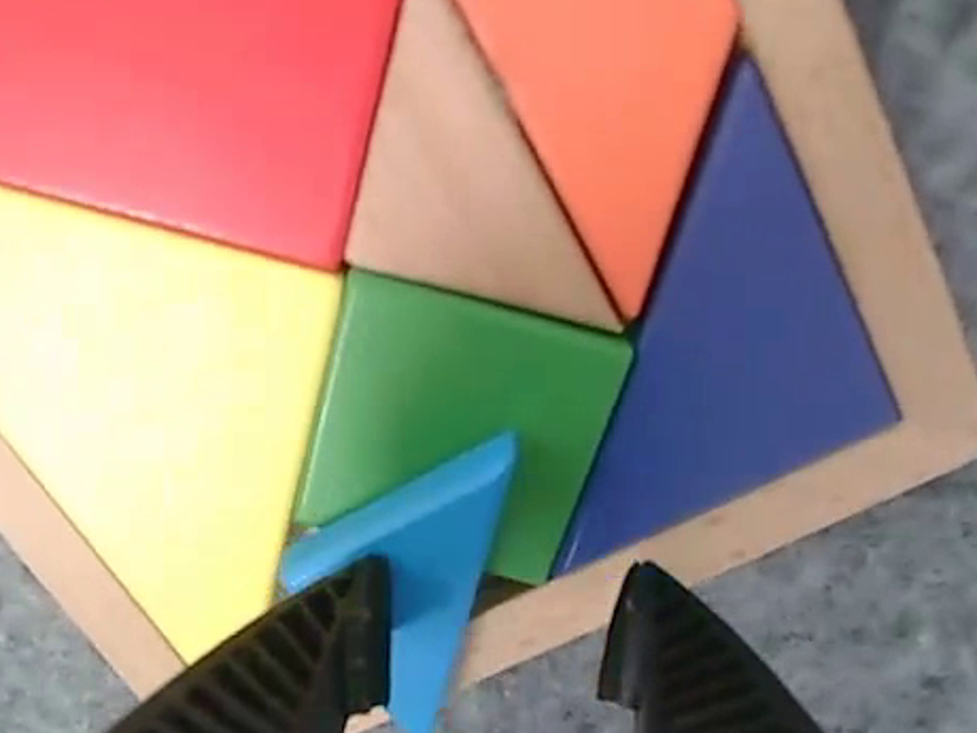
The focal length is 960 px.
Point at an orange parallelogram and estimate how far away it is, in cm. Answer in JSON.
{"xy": [604, 56], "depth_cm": 10.4}
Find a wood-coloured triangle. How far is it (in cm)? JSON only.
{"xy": [447, 207], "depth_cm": 11.1}
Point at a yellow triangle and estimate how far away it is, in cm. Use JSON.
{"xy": [94, 355], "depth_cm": 12.1}
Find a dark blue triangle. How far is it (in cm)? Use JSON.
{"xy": [755, 355], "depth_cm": 11.7}
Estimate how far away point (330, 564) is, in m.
0.125
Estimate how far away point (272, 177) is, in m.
0.110
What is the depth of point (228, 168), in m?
0.110
